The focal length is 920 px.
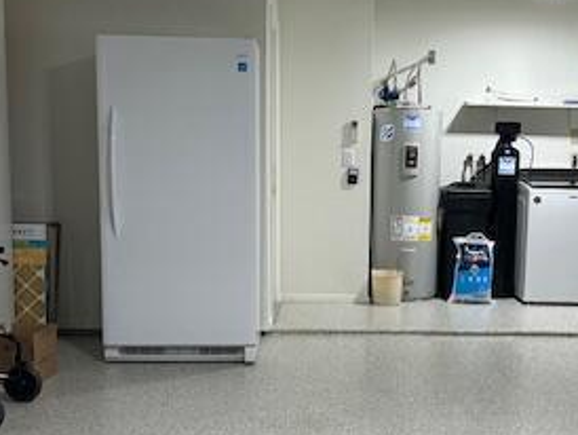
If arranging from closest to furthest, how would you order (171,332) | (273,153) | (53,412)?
(53,412) < (171,332) < (273,153)

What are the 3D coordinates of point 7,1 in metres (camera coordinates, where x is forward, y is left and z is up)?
(5.88, 1.71, 1.31)

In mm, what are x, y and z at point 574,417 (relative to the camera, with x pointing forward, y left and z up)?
(4345, -1395, -973)

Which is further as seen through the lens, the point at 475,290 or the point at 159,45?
the point at 475,290

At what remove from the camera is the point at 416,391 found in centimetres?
480

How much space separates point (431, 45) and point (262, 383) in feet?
12.5

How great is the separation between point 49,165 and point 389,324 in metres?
2.46

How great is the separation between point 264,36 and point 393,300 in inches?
88.5

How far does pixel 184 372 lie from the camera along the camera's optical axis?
5.16 metres

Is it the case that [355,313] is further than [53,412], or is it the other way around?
[355,313]

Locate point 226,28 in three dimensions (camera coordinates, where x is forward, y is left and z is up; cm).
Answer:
(586, 38, 117)

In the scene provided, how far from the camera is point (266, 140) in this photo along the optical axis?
602 centimetres

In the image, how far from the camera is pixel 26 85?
5.91 metres

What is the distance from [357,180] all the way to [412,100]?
116 centimetres

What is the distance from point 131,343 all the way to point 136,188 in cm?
88

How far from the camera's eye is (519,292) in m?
7.19

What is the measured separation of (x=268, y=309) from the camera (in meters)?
6.11

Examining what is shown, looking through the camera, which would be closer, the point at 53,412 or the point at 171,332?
the point at 53,412

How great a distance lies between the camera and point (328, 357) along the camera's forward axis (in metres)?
5.50

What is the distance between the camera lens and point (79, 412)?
4468 mm

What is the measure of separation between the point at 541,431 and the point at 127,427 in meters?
1.91

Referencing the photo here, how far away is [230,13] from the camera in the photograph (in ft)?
19.2

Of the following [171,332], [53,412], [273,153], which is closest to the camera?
[53,412]
